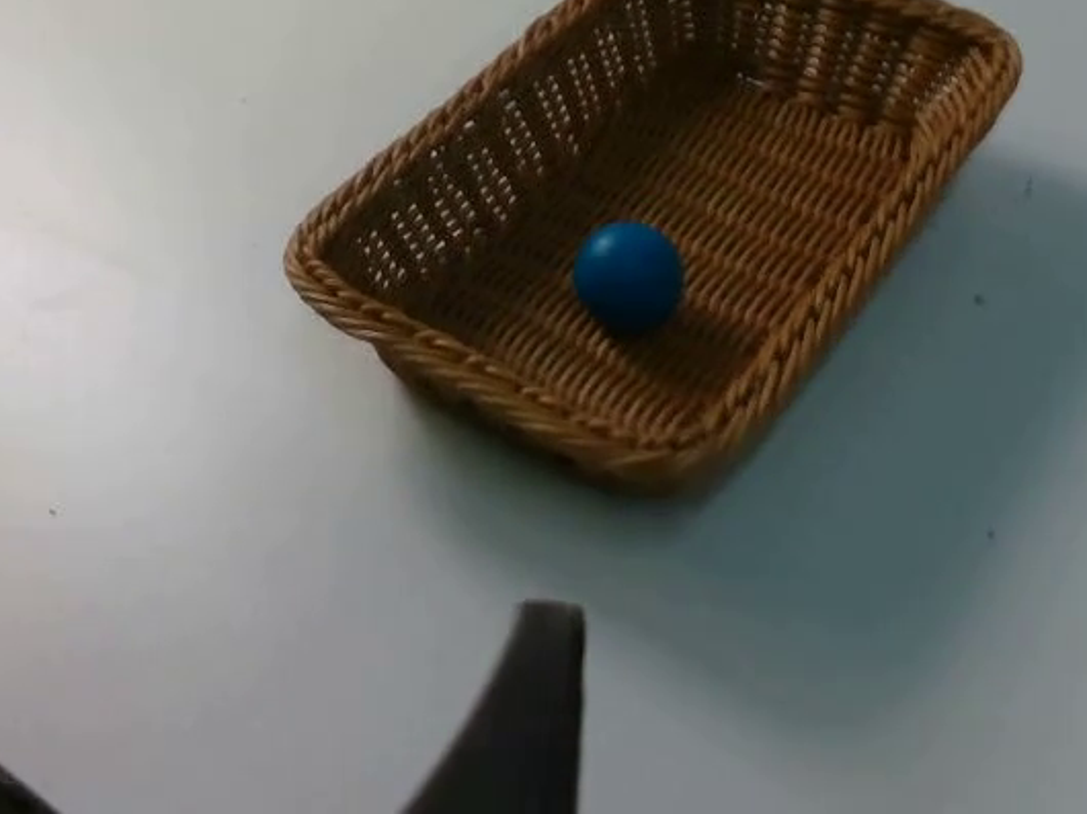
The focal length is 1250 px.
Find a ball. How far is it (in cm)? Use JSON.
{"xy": [628, 275], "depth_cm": 48.0}
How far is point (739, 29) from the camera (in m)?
0.605
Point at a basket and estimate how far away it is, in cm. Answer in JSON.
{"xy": [497, 384], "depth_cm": 42.3}
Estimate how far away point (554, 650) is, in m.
0.103
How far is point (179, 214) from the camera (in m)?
0.556
